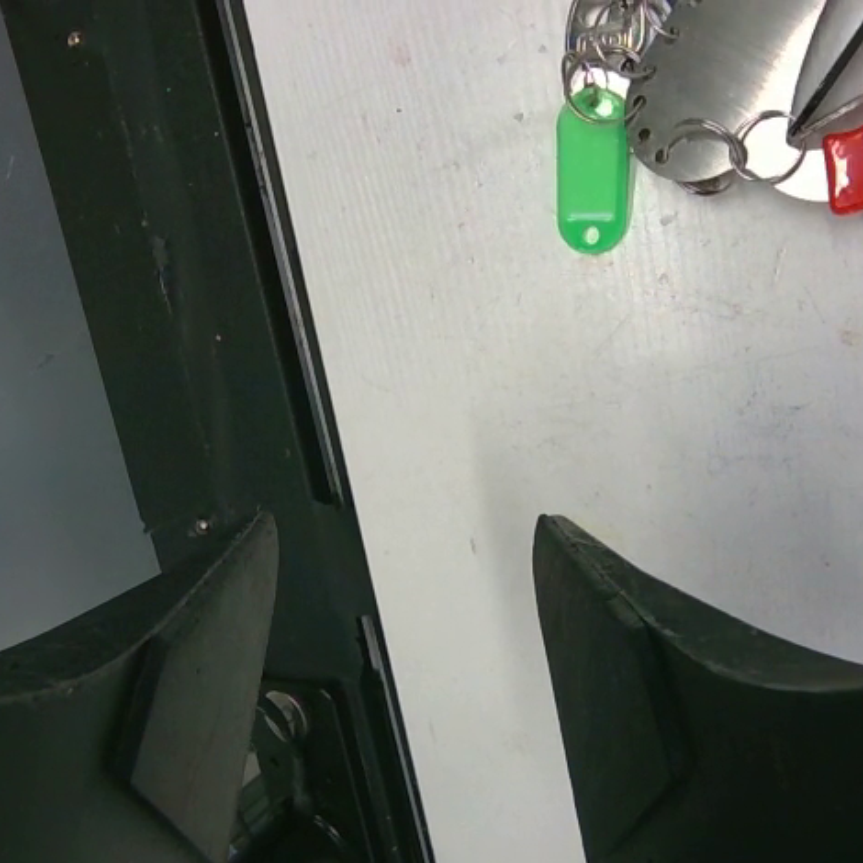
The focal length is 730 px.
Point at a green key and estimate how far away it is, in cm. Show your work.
Location: (594, 166)
Endpoints: (594, 87), (594, 252)
Span in pixels = 252 − 87 = 165 px
True span ≈ 4.9 cm
Depth = focal length × true span ÷ span in pixels = 730 × 4.9 ÷ 165 = 21.7 cm
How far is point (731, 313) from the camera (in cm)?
21.5
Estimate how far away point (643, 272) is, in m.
0.227
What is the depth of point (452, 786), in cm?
32.7
